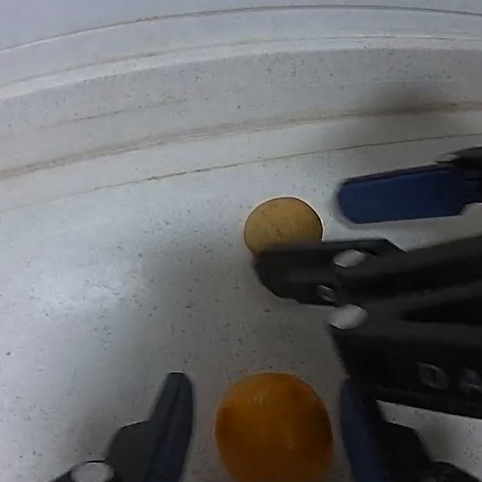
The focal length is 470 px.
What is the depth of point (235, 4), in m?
0.204
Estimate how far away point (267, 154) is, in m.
0.229
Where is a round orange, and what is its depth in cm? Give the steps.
Location: (273, 429)
Endpoints: (214, 436), (331, 436)
Size in pixels = 331 − 214 = 117 px
Real size ≈ 2.9 cm
Distance = focal length × real size ÷ size in pixels = 470 × 2.9 ÷ 117 = 11.6 cm
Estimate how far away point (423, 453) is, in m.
0.086
